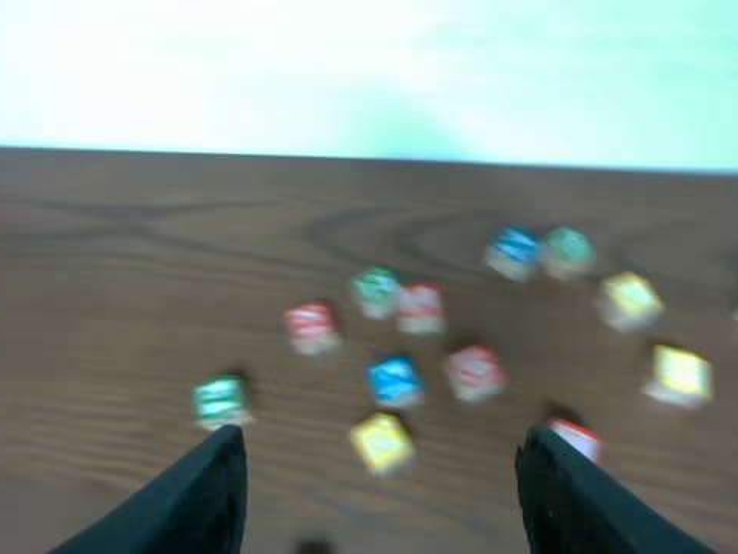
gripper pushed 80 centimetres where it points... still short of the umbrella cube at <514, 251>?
no
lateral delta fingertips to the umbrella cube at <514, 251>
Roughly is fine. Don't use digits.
right twelve centimetres
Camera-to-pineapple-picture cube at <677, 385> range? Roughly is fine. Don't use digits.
thirty-seven centimetres
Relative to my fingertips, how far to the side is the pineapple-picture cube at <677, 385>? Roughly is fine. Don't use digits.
right twenty-two centimetres
